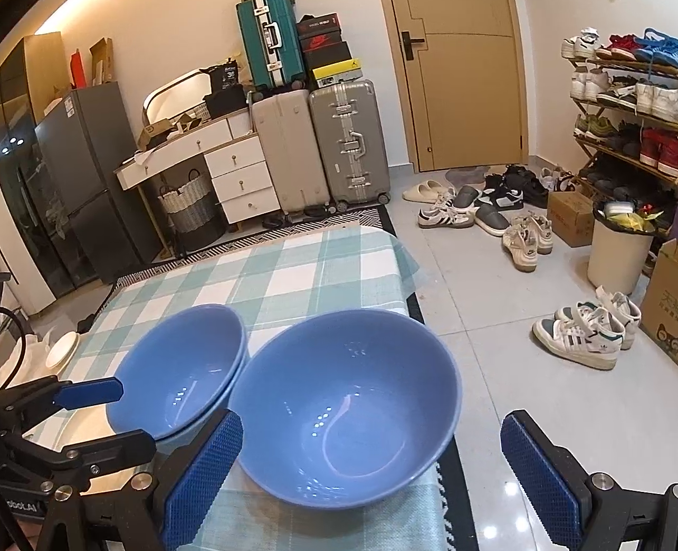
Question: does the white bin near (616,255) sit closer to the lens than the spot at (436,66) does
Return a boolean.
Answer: true

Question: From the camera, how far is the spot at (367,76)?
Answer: Roughly 2.1 m from the viewpoint.

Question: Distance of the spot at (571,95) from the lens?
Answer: 1.2 m, roughly.

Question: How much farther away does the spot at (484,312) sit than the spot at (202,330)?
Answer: That's about 0.7 m.

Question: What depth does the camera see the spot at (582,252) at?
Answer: 1.2 m, roughly.

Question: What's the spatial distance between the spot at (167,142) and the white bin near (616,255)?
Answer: Roughly 2.5 m in a straight line.

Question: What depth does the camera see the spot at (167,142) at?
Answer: I'd say 1.8 m.

